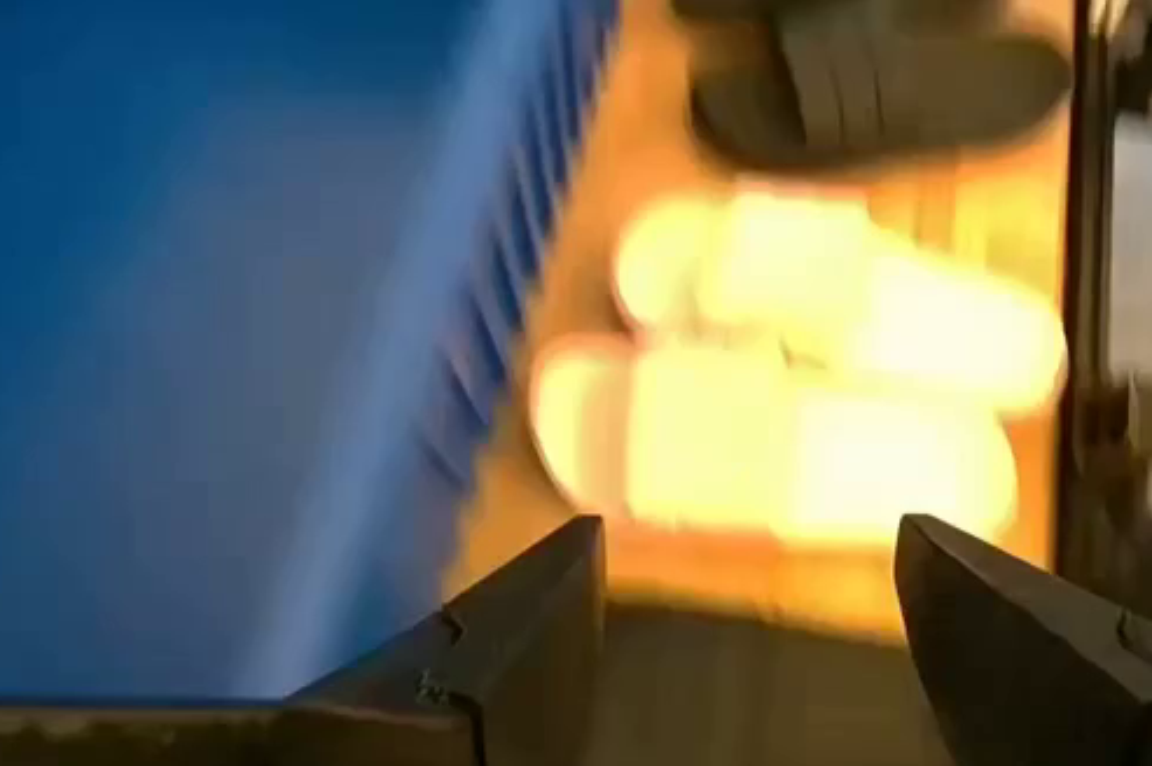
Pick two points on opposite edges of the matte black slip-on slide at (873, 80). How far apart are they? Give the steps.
Actual span ≈ 24.1 cm
Endpoints: (692, 109), (1059, 52)
Span in the image = √((1059 − 692)² + (109 − 52)²) = 371 px
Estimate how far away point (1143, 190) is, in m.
1.53
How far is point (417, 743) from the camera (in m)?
0.05
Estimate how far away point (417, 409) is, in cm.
21.9
